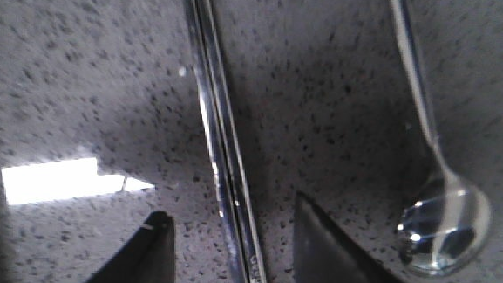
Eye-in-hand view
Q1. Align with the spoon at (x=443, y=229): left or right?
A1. Right

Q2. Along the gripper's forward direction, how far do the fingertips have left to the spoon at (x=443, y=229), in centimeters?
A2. About 4.7cm

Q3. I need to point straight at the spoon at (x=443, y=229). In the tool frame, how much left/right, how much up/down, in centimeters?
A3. 8.1cm to the right, then 2.8cm down

